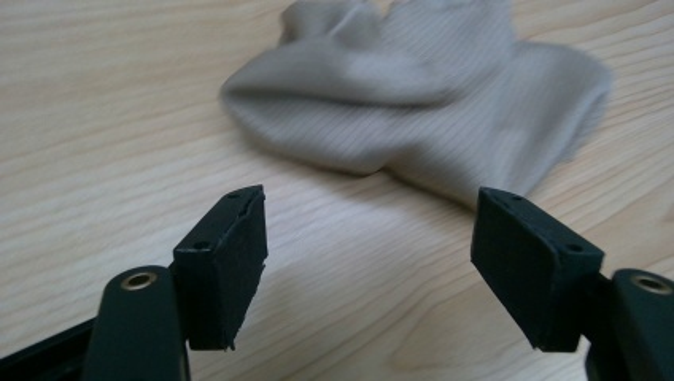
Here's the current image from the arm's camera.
What's the depth to the beige sock near (429, 102)? In millimeters, please. -> About 128 mm
If you measured straight from the beige sock near (429, 102) to point (147, 296) with a ruler, what would you get? In millimeters, please. -> About 108 mm
Say which is more distant from the camera: point (533, 169) or point (399, 72). -> Point (533, 169)
camera-to-point (21, 330) minus camera-to-point (147, 296)? In millimeters, please. -> About 44 mm
Please compare point (549, 121) and point (42, 238) and say which is nearer to the camera. -> Point (42, 238)
What depth would a depth sensor at the camera report for point (186, 273)? In millimeters, please. -> About 66 mm
